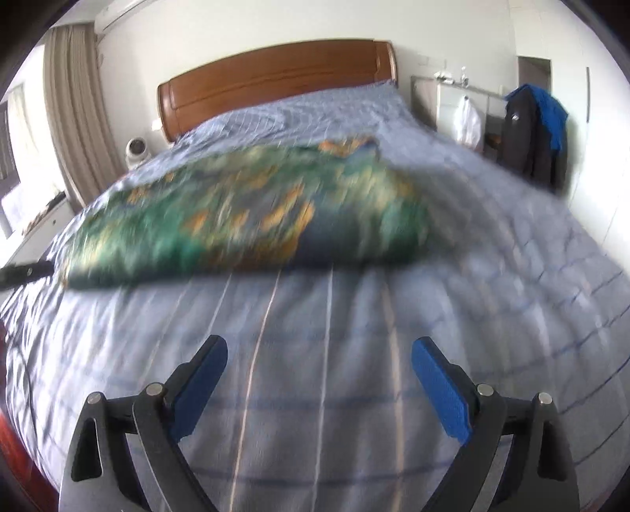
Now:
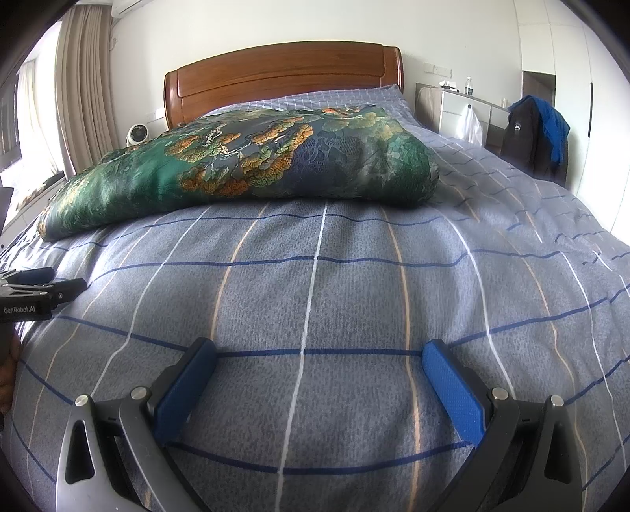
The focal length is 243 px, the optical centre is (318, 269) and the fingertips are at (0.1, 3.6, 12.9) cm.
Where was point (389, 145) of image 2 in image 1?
[383, 217]
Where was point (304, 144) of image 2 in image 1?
[308, 226]
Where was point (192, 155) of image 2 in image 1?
[209, 233]
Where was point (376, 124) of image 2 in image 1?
[371, 191]
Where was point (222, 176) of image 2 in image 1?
[239, 256]
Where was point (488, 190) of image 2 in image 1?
[479, 225]
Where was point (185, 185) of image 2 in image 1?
[206, 261]
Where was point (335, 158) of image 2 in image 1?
[336, 238]
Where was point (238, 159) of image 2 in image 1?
[251, 242]
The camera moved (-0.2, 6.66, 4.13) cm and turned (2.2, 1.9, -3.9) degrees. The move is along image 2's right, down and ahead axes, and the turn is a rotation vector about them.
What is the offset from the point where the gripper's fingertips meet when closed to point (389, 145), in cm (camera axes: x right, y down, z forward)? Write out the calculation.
In image 1: (383, 217)
Lens distortion: too large to triangulate
Estimated depth ≈ 17.8 cm
Right of the camera ≈ 5.9 cm
Down from the camera ≈ -10.4 cm
Offset = (right, down, depth) − fingertips = (5.9, -10.4, 17.8) − (0.1, 3.6, 12.9) = (5.8, -14.0, 4.9) cm
Between the fingers? no
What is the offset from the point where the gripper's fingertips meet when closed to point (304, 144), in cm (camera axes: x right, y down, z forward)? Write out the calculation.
In image 1: (308, 226)
Lens distortion: too large to triangulate
Estimated depth ≈ 18.0 cm
Right of the camera ≈ -1.2 cm
Down from the camera ≈ -10.3 cm
Offset = (right, down, depth) − fingertips = (-1.2, -10.3, 18.0) − (0.1, 3.6, 12.9) = (-1.3, -13.9, 5.1) cm
Between the fingers? no
